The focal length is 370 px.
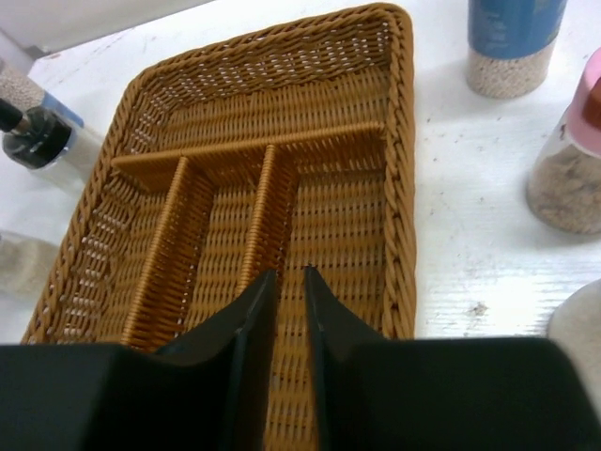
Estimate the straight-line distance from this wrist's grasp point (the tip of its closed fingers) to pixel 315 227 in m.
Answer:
0.15

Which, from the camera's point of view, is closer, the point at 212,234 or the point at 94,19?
the point at 212,234

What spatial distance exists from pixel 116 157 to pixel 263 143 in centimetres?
15.5

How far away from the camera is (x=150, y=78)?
15.24 inches

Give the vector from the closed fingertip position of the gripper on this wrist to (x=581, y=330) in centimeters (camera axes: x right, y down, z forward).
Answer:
(13.8, 2.9, 2.4)

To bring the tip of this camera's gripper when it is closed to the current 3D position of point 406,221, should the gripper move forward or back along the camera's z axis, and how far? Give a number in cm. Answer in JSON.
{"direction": "forward", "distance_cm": 6.1}

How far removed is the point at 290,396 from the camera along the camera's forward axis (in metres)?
0.25

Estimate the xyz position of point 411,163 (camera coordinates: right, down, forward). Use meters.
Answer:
(0.068, -0.040, 0.230)

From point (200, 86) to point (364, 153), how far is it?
0.710ft

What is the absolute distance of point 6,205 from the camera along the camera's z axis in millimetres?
500

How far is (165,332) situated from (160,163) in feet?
0.48

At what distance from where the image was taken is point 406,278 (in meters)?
0.20

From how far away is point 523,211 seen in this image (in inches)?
9.85

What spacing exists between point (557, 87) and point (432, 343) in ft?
1.07

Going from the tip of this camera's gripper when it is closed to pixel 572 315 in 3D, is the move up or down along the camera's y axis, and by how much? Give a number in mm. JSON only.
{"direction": "down", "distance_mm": 24}

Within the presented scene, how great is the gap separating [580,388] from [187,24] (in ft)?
2.00

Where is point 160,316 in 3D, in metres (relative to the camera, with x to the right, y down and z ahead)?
(-0.108, 0.067, 0.280)

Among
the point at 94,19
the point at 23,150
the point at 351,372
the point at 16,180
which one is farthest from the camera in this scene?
the point at 94,19

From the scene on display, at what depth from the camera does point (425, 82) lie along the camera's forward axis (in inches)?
12.84

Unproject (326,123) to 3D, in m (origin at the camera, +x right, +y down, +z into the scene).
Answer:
(0.022, -0.096, 0.338)

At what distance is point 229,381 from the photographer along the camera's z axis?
0.197 ft

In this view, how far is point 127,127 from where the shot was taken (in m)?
0.37

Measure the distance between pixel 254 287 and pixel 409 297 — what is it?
4.20 inches

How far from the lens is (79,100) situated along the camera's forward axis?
549 mm

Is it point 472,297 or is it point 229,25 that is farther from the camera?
point 229,25

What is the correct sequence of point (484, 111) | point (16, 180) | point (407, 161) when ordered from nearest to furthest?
point (407, 161) < point (484, 111) < point (16, 180)

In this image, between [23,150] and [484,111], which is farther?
[23,150]
